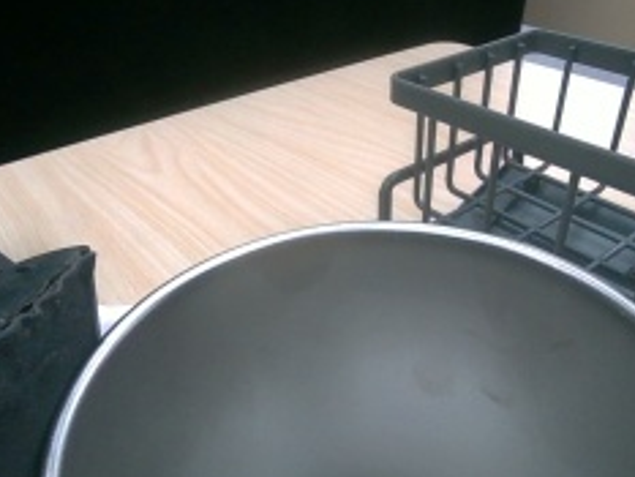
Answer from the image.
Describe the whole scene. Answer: A large round, dark grey object with a shiny rim fills the foreground, in front of a light wood-grain surface. A dark wire basket or rack stands at the right, and a dark, rough-edged object is partly visible at the left. The background at the upper left is black.
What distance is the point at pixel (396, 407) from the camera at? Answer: 102 mm.
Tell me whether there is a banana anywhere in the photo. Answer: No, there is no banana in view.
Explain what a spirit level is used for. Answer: A spirit level is used to check whether a surface is perfectly horizontal or vertical.
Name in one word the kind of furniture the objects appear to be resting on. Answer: Table
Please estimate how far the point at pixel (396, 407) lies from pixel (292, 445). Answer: 19 mm.
